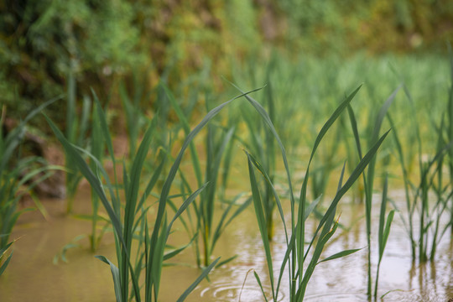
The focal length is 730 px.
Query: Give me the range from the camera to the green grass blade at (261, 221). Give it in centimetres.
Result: ~130.6 cm
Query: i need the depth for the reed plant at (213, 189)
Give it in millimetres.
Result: ~1565 mm
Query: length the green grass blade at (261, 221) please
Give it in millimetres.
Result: ~264 mm
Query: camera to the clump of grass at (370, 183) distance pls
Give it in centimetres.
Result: ~143.0 cm
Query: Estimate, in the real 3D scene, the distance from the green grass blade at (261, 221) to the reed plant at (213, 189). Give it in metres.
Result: ~0.278 m
